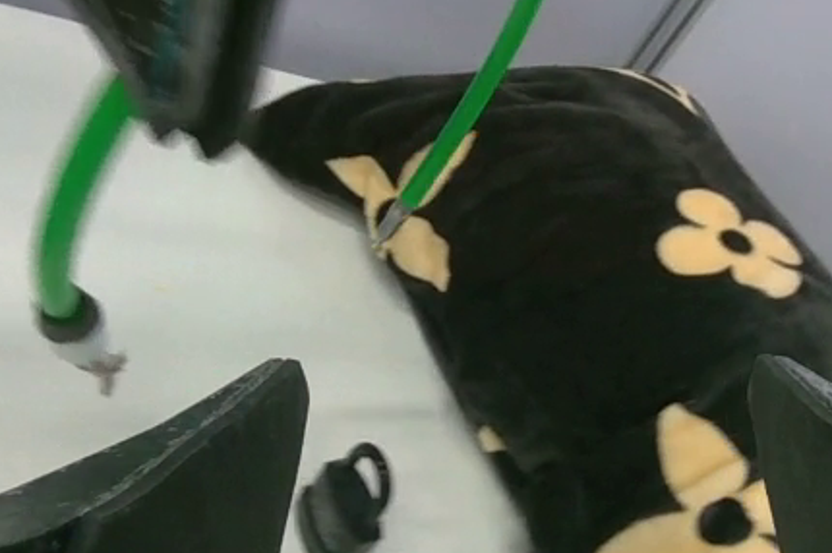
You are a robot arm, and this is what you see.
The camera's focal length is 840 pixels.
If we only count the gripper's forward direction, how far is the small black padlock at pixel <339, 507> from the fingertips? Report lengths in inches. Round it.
4 in
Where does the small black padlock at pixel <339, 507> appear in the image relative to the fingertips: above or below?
below
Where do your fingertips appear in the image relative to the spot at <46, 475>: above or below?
above
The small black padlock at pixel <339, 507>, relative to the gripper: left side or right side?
left
